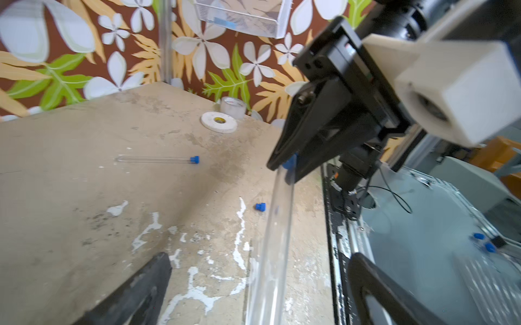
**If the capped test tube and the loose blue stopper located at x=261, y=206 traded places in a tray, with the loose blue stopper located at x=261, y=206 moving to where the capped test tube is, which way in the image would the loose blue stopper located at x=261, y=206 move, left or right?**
left

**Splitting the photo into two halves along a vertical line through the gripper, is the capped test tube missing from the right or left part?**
right

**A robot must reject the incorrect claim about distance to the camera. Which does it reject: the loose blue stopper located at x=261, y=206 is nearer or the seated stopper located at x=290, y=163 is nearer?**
the loose blue stopper is nearer

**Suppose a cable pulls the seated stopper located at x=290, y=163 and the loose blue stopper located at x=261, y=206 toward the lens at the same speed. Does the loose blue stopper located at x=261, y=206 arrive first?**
no

